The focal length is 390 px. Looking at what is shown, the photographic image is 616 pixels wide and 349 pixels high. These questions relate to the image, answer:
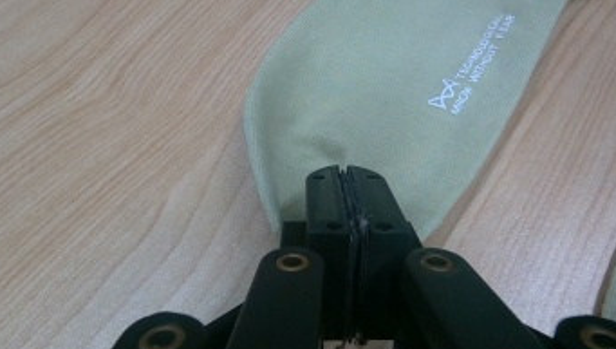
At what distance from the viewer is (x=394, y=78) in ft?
0.389

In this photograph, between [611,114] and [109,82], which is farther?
[109,82]

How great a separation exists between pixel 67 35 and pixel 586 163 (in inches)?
7.53

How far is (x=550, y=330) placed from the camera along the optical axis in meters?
0.097

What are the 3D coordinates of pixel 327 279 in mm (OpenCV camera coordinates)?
(4, 20, 76)

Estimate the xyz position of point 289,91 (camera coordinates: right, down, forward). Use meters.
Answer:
(-0.005, -0.025, 0.118)

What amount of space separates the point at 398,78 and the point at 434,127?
20 millimetres

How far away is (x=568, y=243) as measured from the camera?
0.349 ft

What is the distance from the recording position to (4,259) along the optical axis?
0.116 meters

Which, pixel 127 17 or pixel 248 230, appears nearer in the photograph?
pixel 248 230

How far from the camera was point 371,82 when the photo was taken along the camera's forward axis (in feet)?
0.389

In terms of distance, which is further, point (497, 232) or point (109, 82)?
point (109, 82)

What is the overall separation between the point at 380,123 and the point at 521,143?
4.7 cm

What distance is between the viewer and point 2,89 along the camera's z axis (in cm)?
14.7

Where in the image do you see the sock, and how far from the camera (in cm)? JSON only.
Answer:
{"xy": [392, 62], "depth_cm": 12.2}

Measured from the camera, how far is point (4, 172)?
0.130m

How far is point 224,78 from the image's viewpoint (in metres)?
0.141

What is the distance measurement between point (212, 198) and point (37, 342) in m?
0.061
